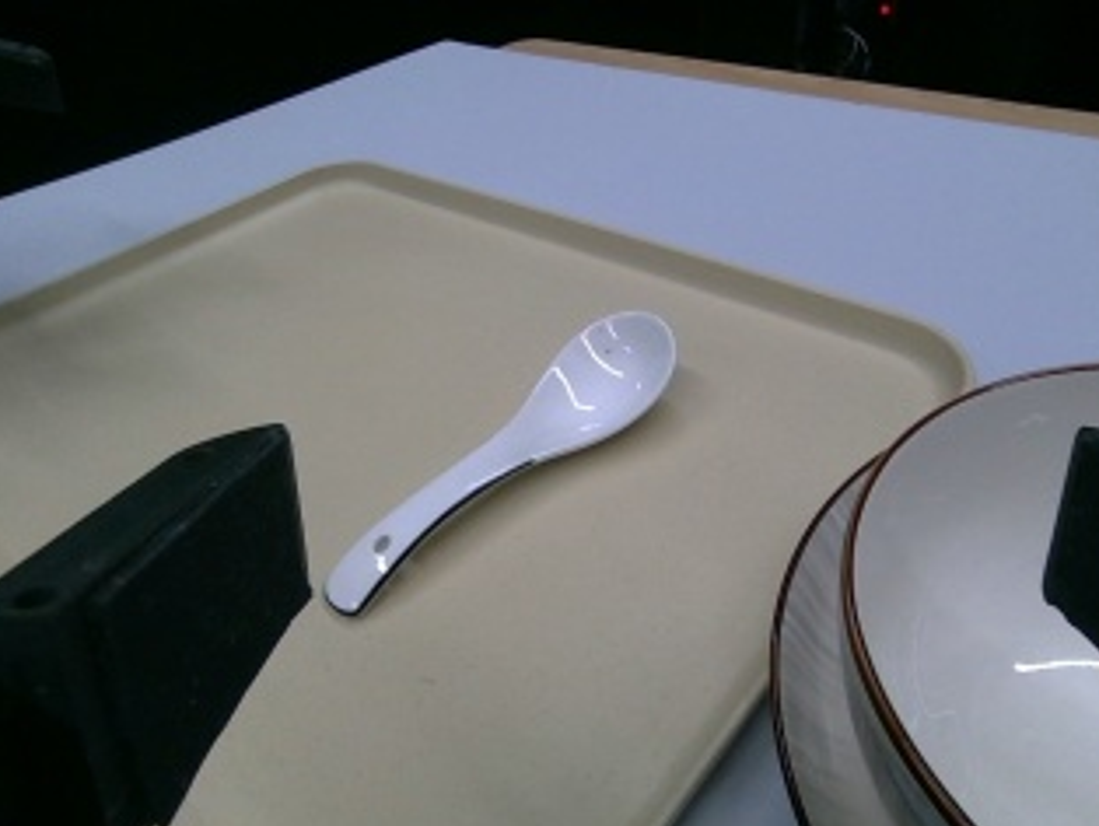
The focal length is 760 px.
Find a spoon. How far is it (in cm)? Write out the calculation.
Position in the image: (519, 435)
Edges: (326, 587), (671, 329)
Apparent span = √((671 - 326)² + (587 - 329)²) = 431 px
Actual span ≈ 13.8 cm
Distance from the camera = focal length · actual span / apparent span = 760 · 13.8 / 431 = 24.3 cm
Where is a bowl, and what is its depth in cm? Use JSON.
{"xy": [985, 593], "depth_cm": 13.8}
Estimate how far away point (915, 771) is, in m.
0.095
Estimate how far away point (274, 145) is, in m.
0.511
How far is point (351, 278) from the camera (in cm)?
35.5
